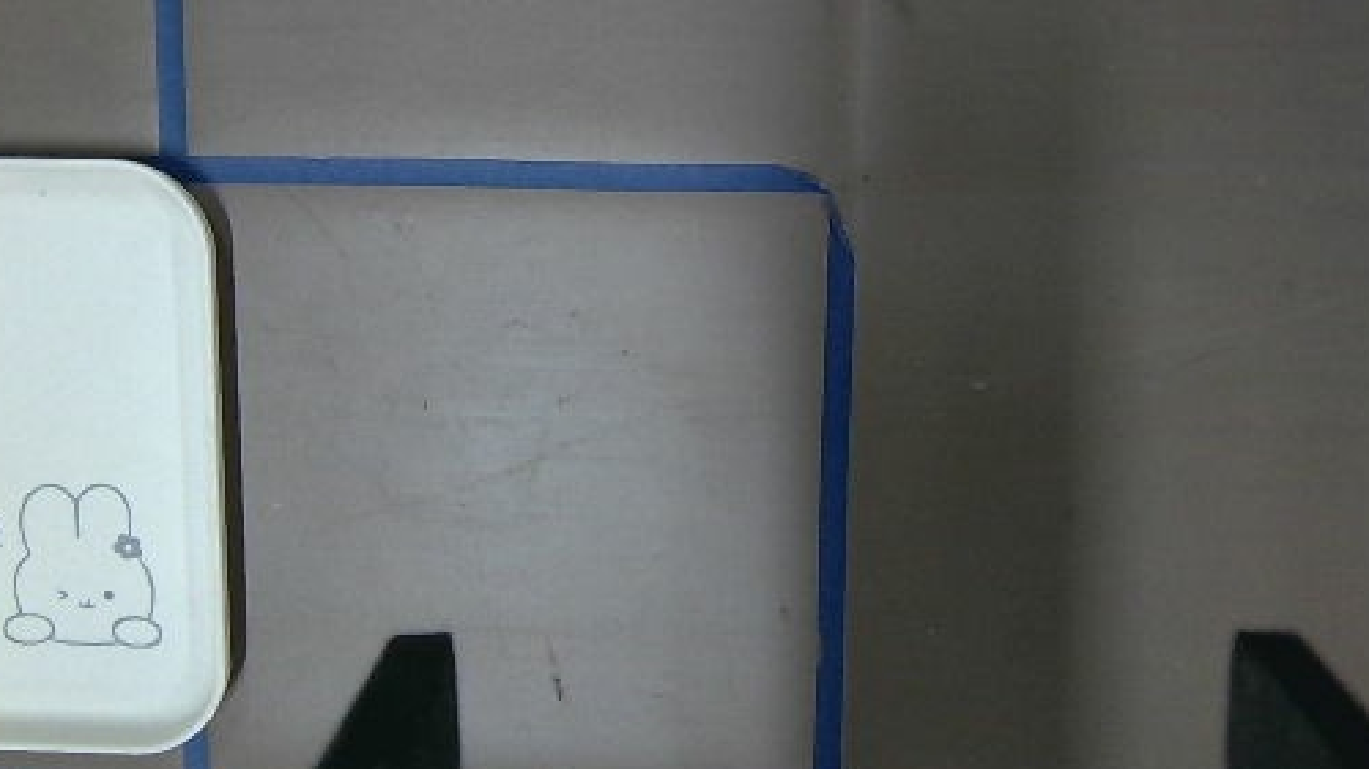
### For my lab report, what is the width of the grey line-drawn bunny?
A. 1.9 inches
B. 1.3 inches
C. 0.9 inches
A

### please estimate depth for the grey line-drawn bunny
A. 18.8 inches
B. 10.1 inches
A

